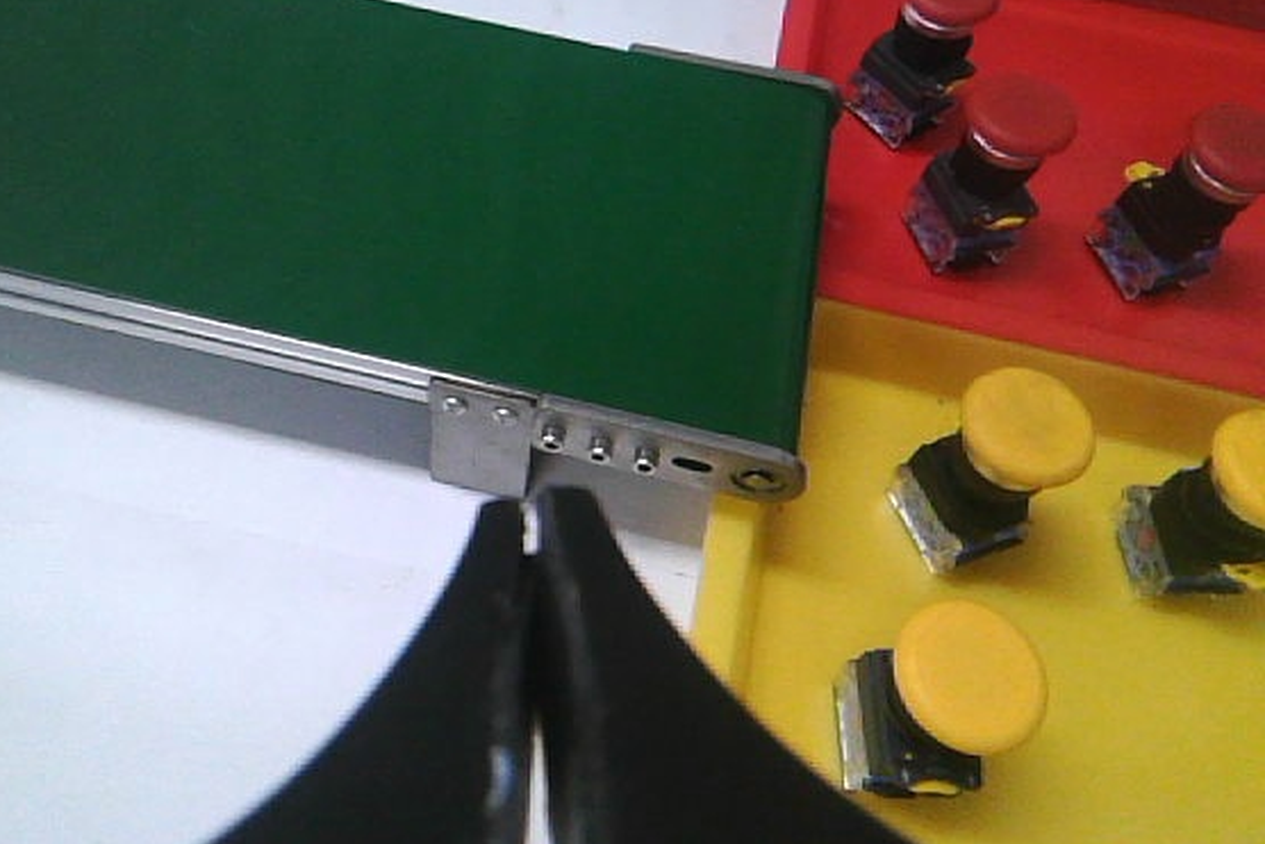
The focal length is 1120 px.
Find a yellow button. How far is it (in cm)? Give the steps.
Position in the image: (970, 672)
Opposite edges: (921, 725), (1016, 630)
Apparent span = √((1016 − 921)² + (725 − 630)²) = 134 px
Physical span ≈ 3.6 cm
Distance = focal length × physical span ÷ apparent span = 1120 × 3.6 ÷ 134 = 30.1 cm
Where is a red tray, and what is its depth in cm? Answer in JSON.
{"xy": [1131, 12], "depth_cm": 53.7}
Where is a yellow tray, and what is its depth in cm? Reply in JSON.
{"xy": [1145, 756], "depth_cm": 34.5}
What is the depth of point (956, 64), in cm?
45.2
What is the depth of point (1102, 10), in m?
0.537
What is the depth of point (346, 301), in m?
0.345
